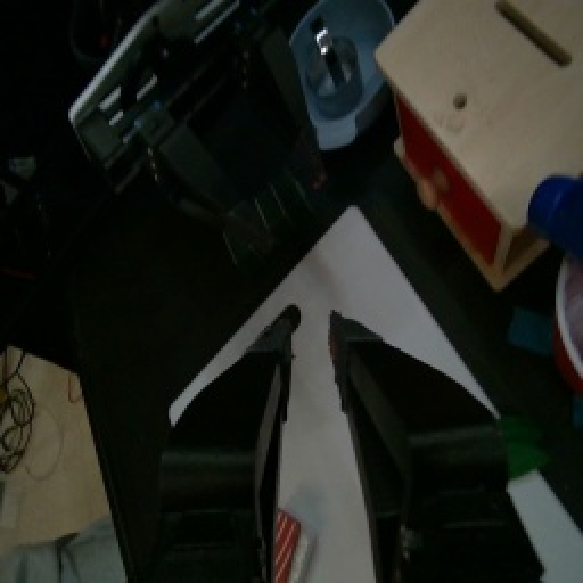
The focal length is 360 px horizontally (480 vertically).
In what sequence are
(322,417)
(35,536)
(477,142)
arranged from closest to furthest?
1. (477,142)
2. (322,417)
3. (35,536)

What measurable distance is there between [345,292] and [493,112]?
0.176 metres

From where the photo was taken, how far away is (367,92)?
35.8 centimetres

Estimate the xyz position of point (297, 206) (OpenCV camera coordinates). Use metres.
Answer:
(0.004, -0.064, 0.363)

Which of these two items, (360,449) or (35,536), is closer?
(360,449)

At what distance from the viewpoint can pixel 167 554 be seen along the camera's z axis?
6.6cm

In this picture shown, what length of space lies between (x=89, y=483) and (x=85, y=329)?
128.3 centimetres

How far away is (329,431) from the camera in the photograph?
336 millimetres

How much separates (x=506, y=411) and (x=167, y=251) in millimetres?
407

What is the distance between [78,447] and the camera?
1.584 metres

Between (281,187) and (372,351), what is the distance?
11.10 inches

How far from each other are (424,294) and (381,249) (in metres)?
0.054

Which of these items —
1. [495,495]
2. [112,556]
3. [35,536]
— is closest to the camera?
[495,495]

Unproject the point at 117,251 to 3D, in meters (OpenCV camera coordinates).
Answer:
(-0.258, -0.042, 0.522)

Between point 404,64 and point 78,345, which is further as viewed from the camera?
point 78,345

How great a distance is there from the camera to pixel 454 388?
0.278 feet

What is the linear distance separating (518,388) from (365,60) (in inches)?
10.74

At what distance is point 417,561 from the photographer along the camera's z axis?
69 millimetres

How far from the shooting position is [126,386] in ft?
1.493

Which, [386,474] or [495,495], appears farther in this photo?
[386,474]

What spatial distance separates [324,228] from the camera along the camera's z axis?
15.19 inches

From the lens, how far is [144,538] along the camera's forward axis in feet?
1.289

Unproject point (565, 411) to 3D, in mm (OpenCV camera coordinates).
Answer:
(205, 68, 266)
